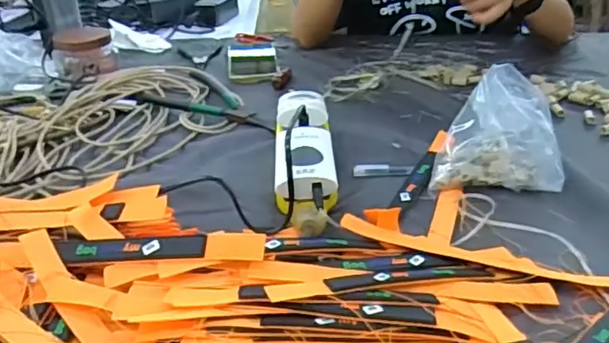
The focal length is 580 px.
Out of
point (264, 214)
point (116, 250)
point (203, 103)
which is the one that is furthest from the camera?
point (203, 103)

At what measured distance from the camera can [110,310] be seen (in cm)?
40.4

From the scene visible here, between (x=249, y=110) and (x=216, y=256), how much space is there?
0.345m

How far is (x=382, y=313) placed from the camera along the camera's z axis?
38.9cm

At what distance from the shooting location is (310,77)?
0.870 m

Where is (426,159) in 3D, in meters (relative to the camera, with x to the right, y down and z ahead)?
(0.129, -0.012, 0.614)

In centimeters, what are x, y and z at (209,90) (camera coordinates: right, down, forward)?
(-13.7, -11.7, 83.7)

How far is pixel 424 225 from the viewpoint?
0.523 m

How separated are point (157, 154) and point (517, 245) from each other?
1.342ft

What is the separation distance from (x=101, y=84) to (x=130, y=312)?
0.497 meters

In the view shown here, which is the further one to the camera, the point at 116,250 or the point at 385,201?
the point at 385,201

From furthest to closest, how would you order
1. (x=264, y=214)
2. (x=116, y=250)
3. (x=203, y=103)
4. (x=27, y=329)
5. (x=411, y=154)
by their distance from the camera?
1. (x=203, y=103)
2. (x=411, y=154)
3. (x=264, y=214)
4. (x=116, y=250)
5. (x=27, y=329)

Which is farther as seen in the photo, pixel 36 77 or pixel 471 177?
pixel 36 77

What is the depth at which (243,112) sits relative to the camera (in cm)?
74.6

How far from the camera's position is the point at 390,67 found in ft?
2.853

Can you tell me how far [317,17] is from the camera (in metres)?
0.913

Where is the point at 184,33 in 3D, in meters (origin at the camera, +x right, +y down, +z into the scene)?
(-0.230, -0.265, 1.121)

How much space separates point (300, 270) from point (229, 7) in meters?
0.955

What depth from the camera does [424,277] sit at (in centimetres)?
42.8

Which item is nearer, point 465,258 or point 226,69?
point 465,258

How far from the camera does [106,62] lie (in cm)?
89.8

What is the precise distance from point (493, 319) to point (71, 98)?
1.955 ft

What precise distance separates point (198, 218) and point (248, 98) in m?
0.300
